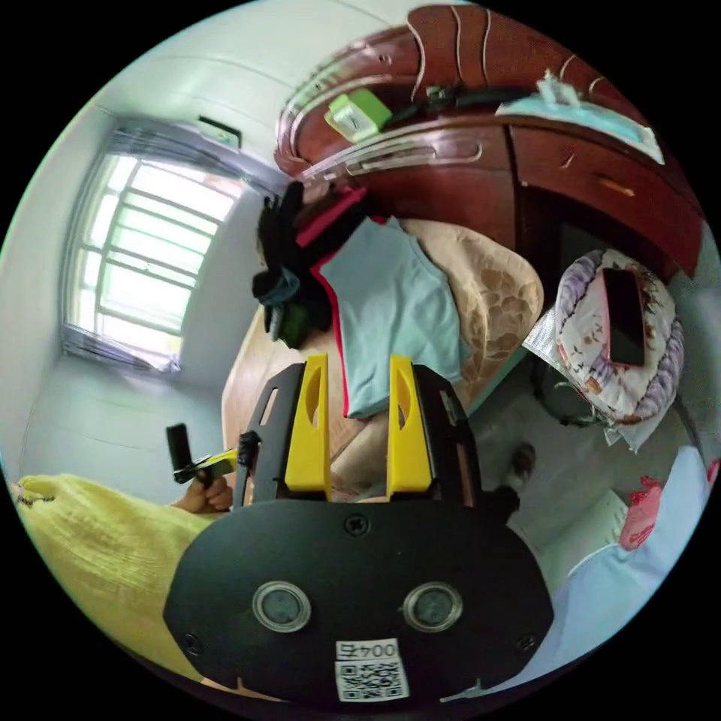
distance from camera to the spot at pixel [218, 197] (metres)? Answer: The camera sees the spot at pixel [218, 197] at a depth of 1.37m.
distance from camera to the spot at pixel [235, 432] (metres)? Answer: The camera sees the spot at pixel [235, 432] at a depth of 1.48m.
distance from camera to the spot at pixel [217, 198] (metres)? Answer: The camera sees the spot at pixel [217, 198] at a depth of 1.37m.
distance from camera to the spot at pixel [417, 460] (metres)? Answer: The camera sees the spot at pixel [417, 460] at a depth of 0.07m.
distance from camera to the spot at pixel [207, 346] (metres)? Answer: The camera sees the spot at pixel [207, 346] at a depth of 2.27m.
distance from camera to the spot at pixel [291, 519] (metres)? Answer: The camera sees the spot at pixel [291, 519] at a depth of 0.05m.
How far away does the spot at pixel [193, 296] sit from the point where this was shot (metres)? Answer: In this image, the depth of the spot at pixel [193, 296] is roughly 1.84m.
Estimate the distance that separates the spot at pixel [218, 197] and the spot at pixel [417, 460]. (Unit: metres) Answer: The actual distance between the spot at pixel [218, 197] and the spot at pixel [417, 460] is close to 2.54m.
